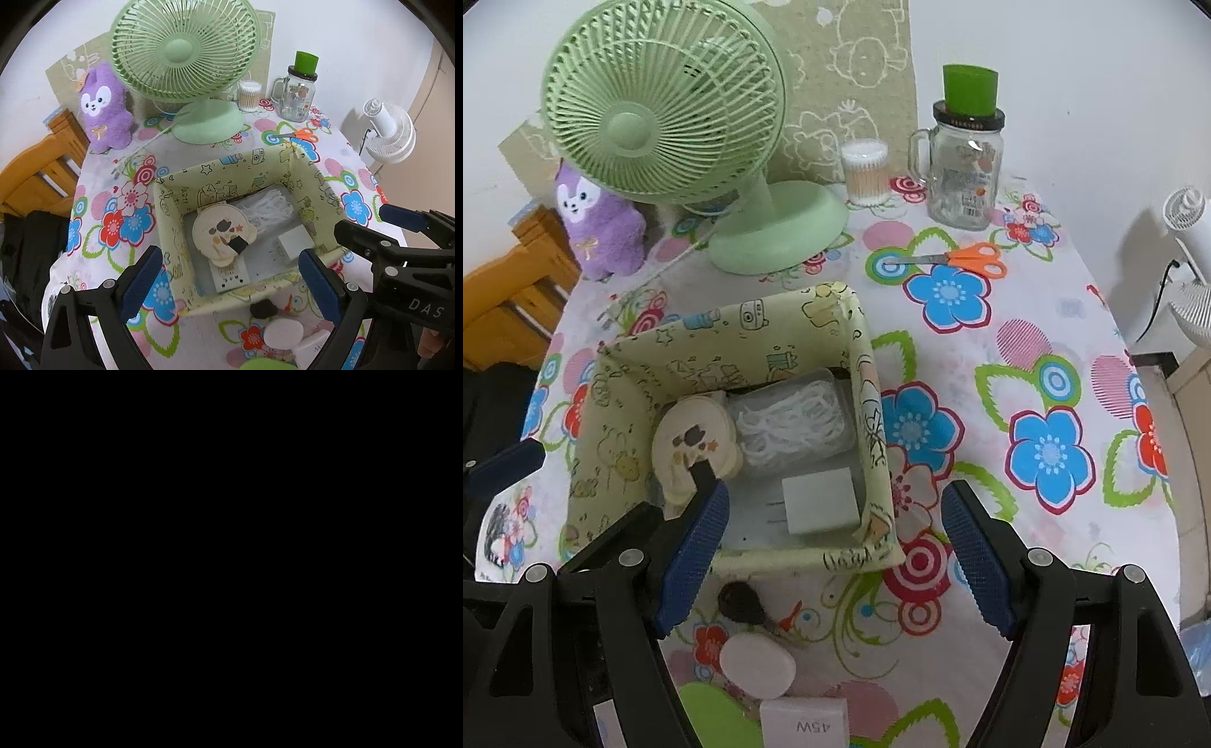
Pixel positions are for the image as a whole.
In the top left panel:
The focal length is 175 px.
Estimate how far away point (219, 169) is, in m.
0.205
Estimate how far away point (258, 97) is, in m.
0.388
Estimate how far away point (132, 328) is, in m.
0.178
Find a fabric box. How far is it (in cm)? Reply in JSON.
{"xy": [170, 199], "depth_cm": 20.7}
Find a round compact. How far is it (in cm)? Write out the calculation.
Position in the image: (223, 234)
Edge pixels: (201, 211), (241, 252)
Size in the image = √((241 − 201)² + (252 − 211)²) = 57 px
Real size ≈ 7.5 cm
Distance = focal length × real size / size in the image = 175 × 7.5 / 57 = 23.0 cm
